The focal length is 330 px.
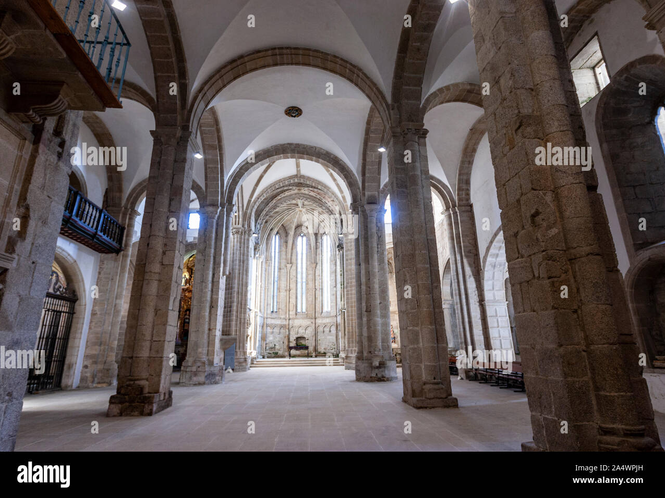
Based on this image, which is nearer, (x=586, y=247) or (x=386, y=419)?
(x=586, y=247)

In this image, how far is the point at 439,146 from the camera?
13.2 metres

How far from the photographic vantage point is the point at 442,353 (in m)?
6.66

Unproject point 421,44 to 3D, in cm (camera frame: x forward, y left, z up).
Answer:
(768, -207, 475)

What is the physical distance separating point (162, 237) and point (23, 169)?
349 centimetres

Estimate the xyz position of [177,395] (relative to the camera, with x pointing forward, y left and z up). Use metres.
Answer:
(8.33, 3.93, -3.72)

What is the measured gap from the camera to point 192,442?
3.94 metres

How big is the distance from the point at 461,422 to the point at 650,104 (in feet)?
25.5

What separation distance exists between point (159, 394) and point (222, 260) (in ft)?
22.9

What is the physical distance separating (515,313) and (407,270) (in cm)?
381

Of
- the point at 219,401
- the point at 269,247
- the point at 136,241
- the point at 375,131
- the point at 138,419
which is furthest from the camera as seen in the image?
the point at 269,247

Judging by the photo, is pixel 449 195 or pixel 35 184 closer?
pixel 35 184

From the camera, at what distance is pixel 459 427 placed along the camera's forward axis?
4.63 meters

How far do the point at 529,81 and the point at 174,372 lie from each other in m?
20.8

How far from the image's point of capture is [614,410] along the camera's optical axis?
2484 millimetres

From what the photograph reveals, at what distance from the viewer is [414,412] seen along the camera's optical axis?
5761mm

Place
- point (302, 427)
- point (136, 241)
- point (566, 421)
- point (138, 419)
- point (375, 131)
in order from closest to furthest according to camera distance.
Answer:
point (566, 421) → point (302, 427) → point (138, 419) → point (375, 131) → point (136, 241)

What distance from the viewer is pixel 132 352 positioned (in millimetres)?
6308

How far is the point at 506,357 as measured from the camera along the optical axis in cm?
1168

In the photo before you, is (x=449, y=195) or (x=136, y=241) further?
(x=136, y=241)

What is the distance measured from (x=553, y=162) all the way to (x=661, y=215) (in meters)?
6.03

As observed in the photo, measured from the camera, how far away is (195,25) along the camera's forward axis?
779 centimetres

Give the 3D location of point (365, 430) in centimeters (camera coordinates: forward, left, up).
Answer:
(452, -45, -248)
